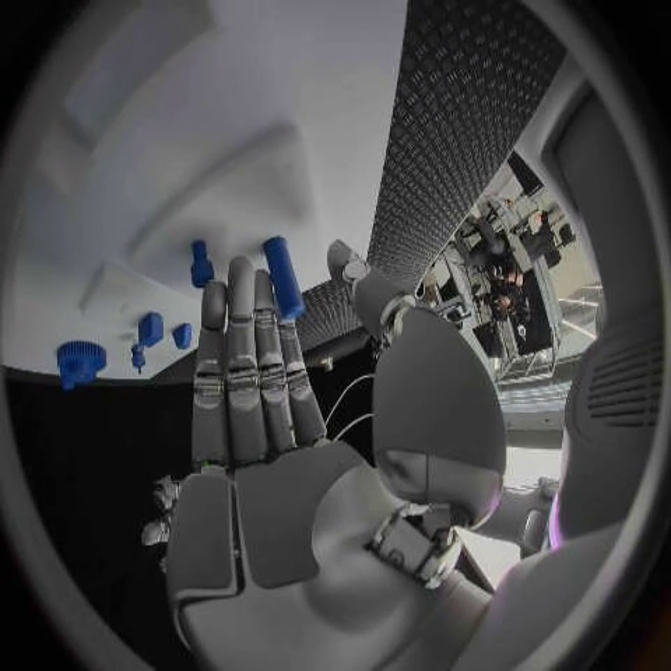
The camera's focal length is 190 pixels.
Camera-to-pixel column 263, row 242 range? Use centimetres. Answer in a sentence.
The depth of pixel column 263, row 242 is 11.7 centimeters.
Is it the case that pixel column 252, row 211 is closer to the camera than pixel column 372, row 234? Answer yes or no.
yes
Based on this photo, what's the distance between pixel column 438, row 200 and pixel column 263, row 242? Use centimetres. Answer in a sentence.
The actual distance between pixel column 438, row 200 and pixel column 263, row 242 is close to 17.0 centimeters.
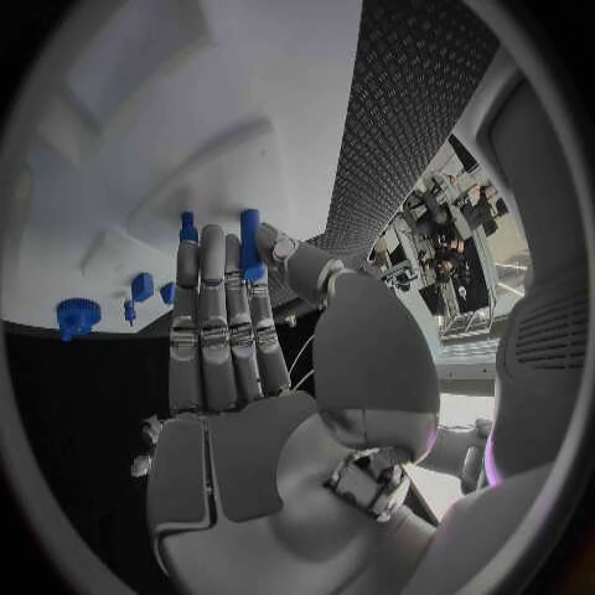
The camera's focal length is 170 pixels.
Camera-to-pixel column 350, row 233 range? Use centimetres. Answer in a sentence.
The depth of pixel column 350, row 233 is 27.9 centimeters.
Is it the case that pixel column 174, row 218 is closer to the camera than pixel column 202, row 127? Answer yes or no.
no
Based on this photo, what's the distance between pixel column 350, row 233 and pixel column 257, row 205? Use centimetres. Answer in a sentence.
The actual distance between pixel column 350, row 233 and pixel column 257, row 205 is close to 20.4 centimeters.
